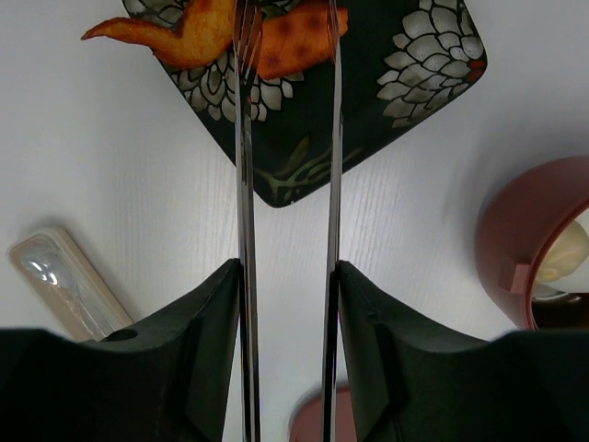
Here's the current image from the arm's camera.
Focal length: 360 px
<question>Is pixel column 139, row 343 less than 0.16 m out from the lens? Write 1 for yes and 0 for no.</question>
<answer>1</answer>
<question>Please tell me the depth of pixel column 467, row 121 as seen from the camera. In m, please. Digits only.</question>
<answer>0.279</answer>
